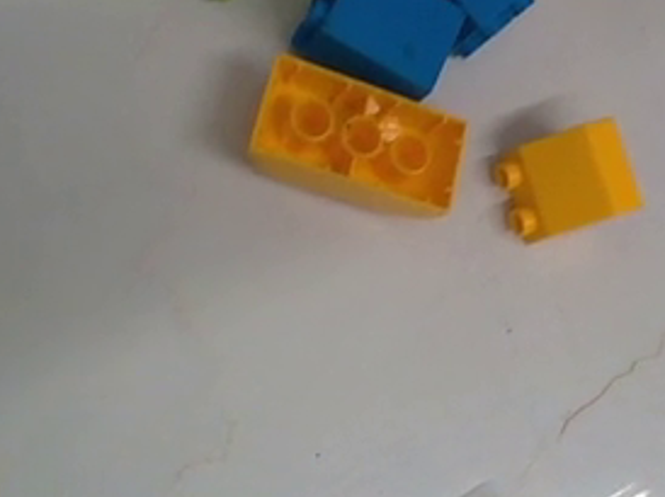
Question: To centre the yellow brick at 569,183 in the photo, should the camera be panned right or left?
Answer: Right

Question: Tapping the yellow brick at 569,183 on its right edge sends it which way, toward the centre or away from the centre of the image?
Answer: Toward the centre

